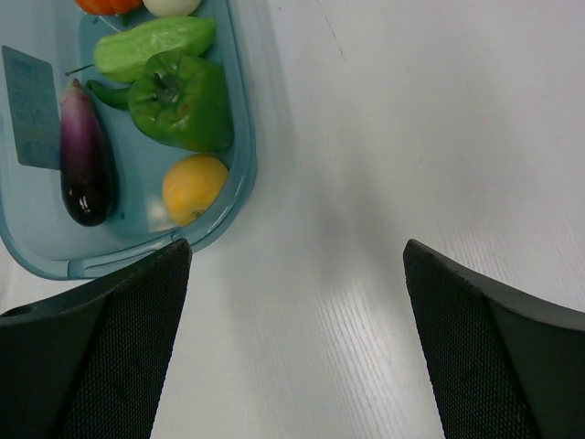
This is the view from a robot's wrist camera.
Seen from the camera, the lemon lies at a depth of 29 centimeters.
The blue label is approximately 5 centimeters in width.
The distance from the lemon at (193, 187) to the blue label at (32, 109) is 21 centimeters.
